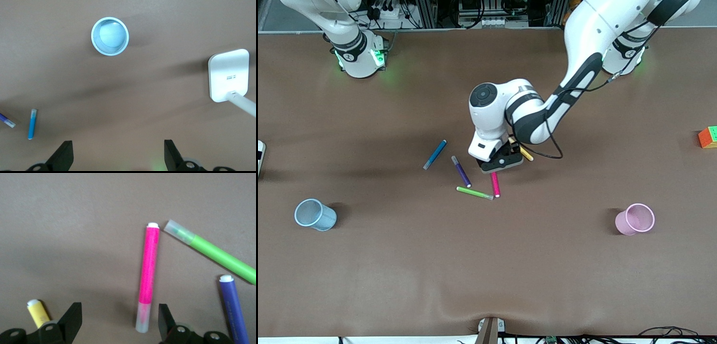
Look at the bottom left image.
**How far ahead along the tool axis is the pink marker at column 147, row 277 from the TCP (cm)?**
Close to 4.3 centimeters.

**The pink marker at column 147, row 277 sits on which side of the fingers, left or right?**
Right, I think.

